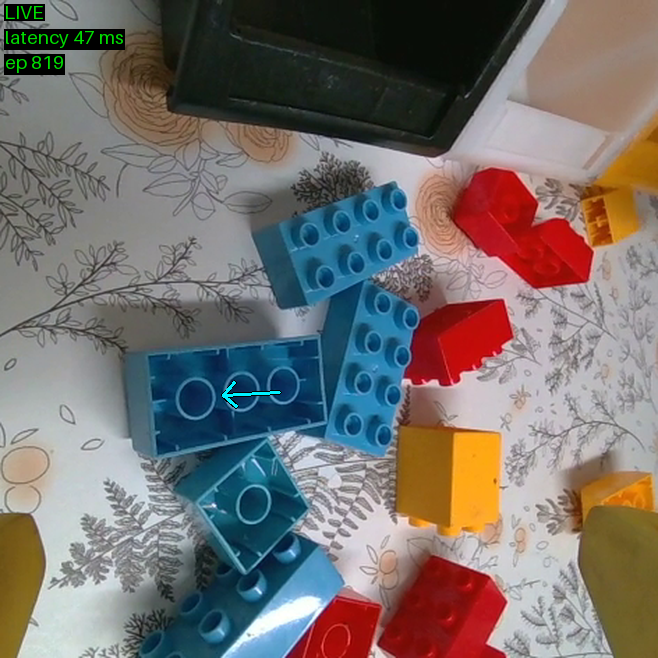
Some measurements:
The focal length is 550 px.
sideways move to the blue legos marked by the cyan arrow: Left: 3 cm
